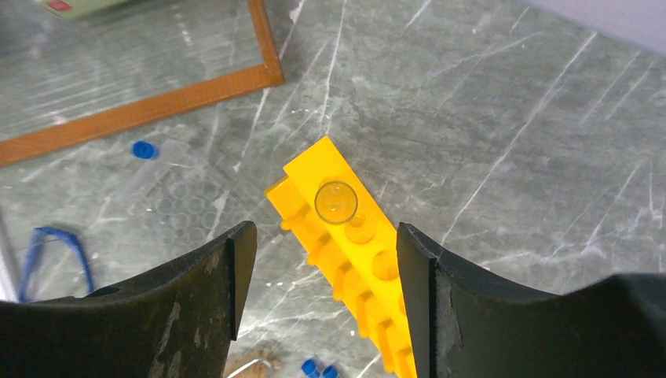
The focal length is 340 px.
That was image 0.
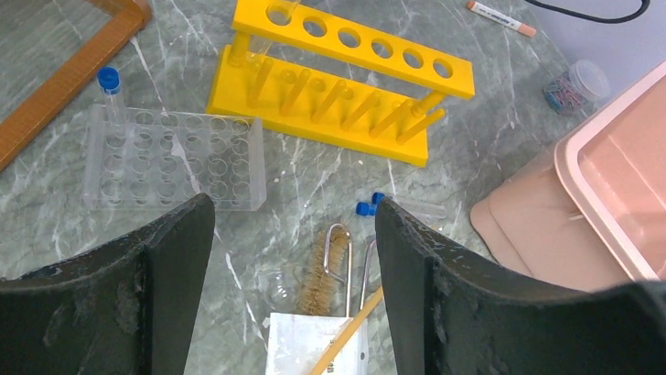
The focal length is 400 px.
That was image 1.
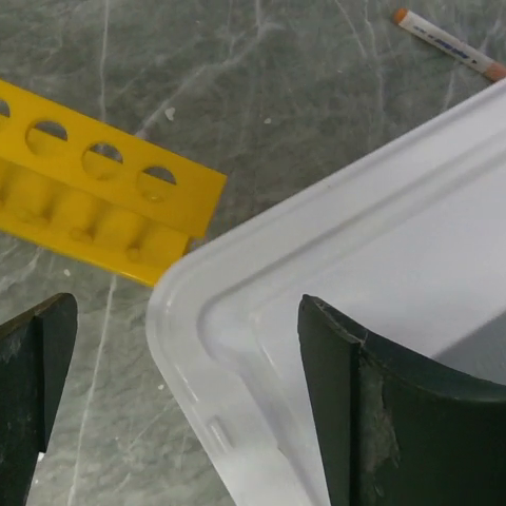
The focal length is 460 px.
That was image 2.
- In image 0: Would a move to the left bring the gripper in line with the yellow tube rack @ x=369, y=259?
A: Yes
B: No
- B
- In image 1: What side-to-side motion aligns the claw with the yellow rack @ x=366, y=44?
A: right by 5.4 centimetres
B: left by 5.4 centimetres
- A
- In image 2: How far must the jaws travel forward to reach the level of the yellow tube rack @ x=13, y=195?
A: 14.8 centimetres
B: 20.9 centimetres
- A
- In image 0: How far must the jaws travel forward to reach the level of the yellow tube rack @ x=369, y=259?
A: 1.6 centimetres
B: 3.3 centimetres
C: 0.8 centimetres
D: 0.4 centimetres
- B
